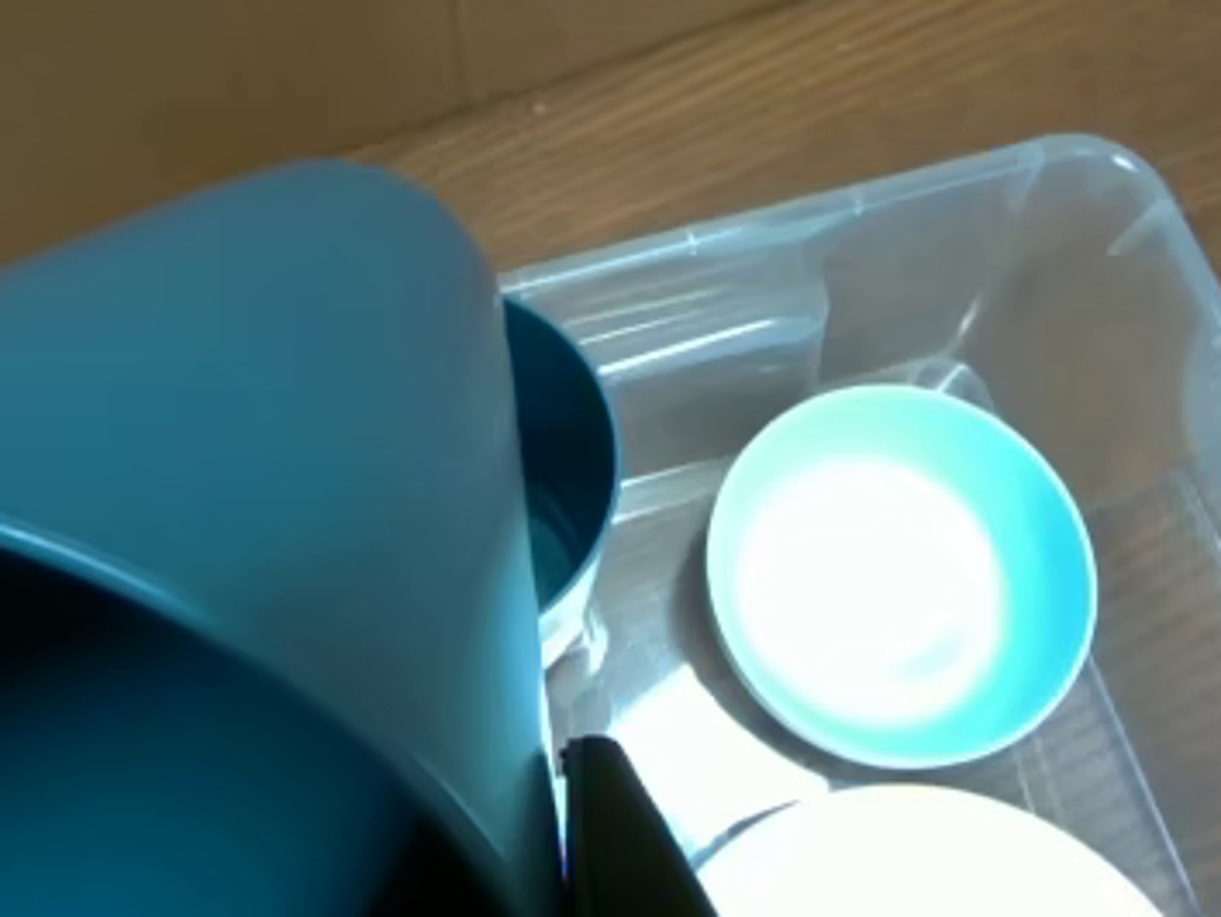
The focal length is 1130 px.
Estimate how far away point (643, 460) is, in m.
0.417
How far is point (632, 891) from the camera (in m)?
0.066
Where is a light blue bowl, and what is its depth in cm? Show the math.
Location: (905, 601)
Opposite edges: (901, 387), (901, 767)
Size in pixels = 767 − 387 = 380 px
True size ≈ 12.0 cm
Depth = focal length × true size / size in pixels = 1130 × 12.0 / 380 = 35.7 cm
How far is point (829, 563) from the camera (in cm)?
38.9
